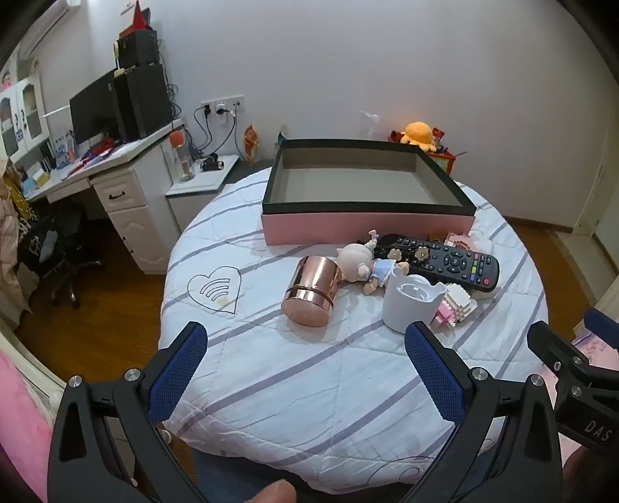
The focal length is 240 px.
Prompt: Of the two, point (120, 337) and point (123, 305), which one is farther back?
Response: point (123, 305)

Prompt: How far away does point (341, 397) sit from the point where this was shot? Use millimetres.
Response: ~164 millimetres

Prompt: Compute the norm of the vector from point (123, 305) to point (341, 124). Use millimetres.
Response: ~1561 millimetres

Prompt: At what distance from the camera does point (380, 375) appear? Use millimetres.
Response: ~176 millimetres

